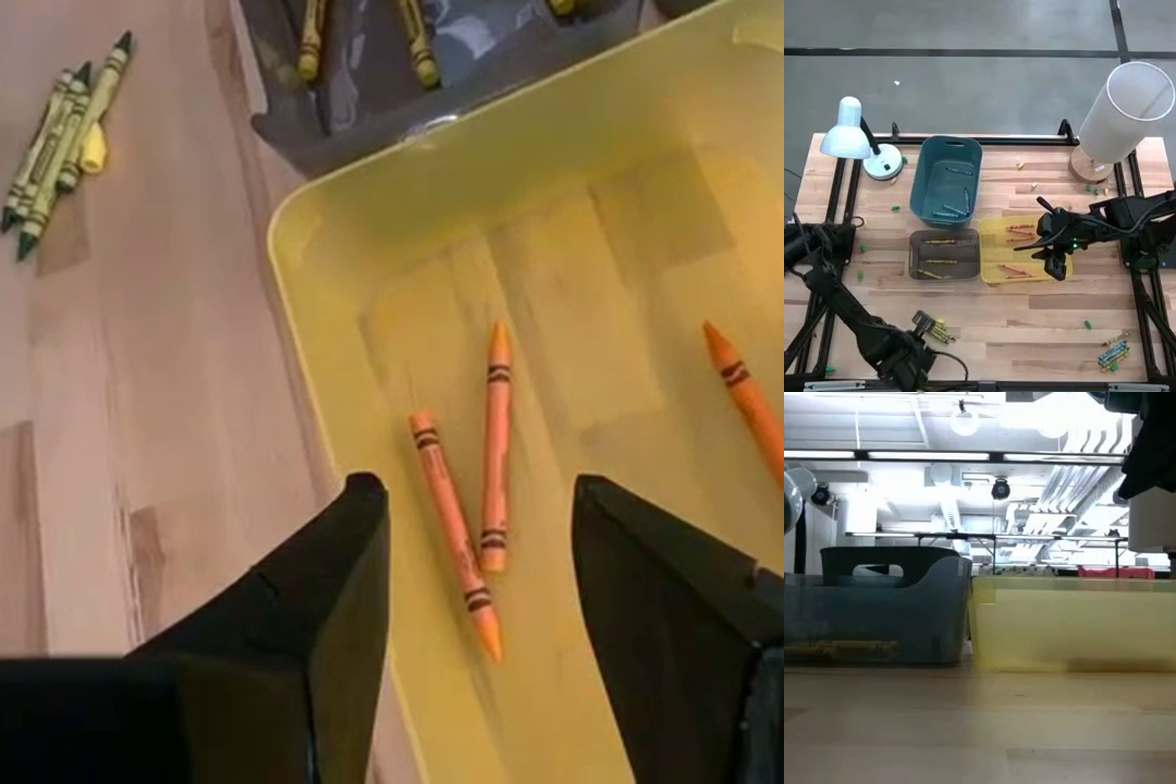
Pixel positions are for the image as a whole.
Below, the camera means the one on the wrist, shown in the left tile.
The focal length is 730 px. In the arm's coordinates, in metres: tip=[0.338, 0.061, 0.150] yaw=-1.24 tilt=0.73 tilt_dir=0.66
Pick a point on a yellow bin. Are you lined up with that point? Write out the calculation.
Yellow bin: pixel (309, 293)
Going straight down, the gripper lands at: (580, 573)
Error right in the picture: about -0.086 m
Error up in the picture: about 0.095 m
Picture right, in the arm's axes = (cos(yaw), sin(yaw)) = (cos(-1.24), sin(-1.24)) = (0.325, -0.946)
Picture up, in the arm's axes = (-sin(yaw), cos(yaw)) = (0.946, 0.325)
Move = error right * picture right + error up * picture up = -0.086 * (0.325, -0.946) + 0.095 * (0.946, 0.325) = (0.062, 0.112) m
Target = tip + move = (0.338, 0.061) + (0.062, 0.112) = (0.400, 0.173) m
Length of the move = sqrt(0.062^2 + 0.112^2) = 0.128 m
Lined up (within 0.02 m)? 0.128 >= 0.02, so no
